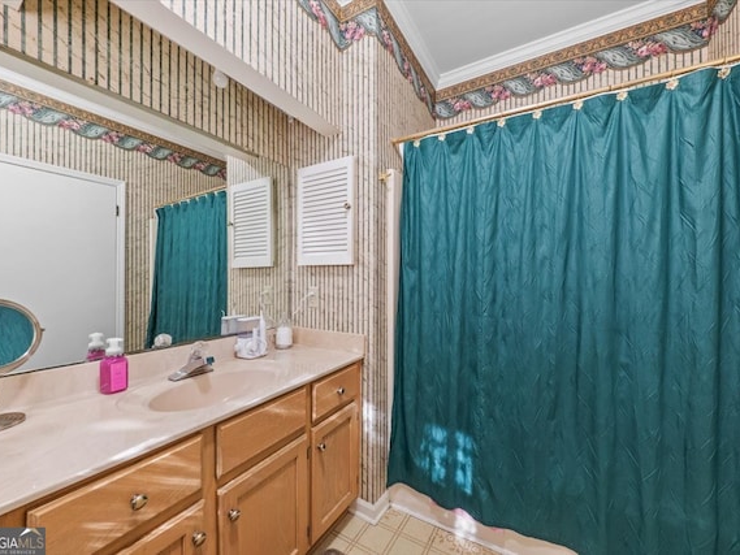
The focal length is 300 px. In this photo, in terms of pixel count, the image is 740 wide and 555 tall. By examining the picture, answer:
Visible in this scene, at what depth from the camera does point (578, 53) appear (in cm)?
181

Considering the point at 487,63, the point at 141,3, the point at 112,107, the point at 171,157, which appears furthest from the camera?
the point at 487,63

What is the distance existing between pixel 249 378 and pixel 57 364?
59 centimetres

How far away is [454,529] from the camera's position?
1.47 metres

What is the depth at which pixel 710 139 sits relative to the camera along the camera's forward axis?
1035 millimetres

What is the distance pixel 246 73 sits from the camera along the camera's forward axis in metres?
1.14

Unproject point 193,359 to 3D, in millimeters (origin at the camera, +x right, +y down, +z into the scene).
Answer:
(-696, 324, 1213)

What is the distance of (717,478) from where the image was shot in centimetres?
102

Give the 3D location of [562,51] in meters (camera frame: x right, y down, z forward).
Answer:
(1.20, -1.41, 1.84)

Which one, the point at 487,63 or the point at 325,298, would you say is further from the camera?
the point at 487,63

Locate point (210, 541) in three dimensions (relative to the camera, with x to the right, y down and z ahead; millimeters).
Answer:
(-455, 754, 876)

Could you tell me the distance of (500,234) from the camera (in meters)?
1.39

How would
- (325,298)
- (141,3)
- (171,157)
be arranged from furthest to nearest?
(325,298), (171,157), (141,3)

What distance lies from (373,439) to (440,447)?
1.10 ft

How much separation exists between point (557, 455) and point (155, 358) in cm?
168

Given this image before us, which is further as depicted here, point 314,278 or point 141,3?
point 314,278

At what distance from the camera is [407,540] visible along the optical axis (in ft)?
4.68

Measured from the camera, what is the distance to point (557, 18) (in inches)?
67.0

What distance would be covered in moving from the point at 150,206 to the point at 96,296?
0.39m

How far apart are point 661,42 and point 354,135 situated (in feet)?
5.83

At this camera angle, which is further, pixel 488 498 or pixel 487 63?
pixel 487 63

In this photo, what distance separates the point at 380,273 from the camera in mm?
1575

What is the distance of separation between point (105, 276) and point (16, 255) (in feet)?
0.75
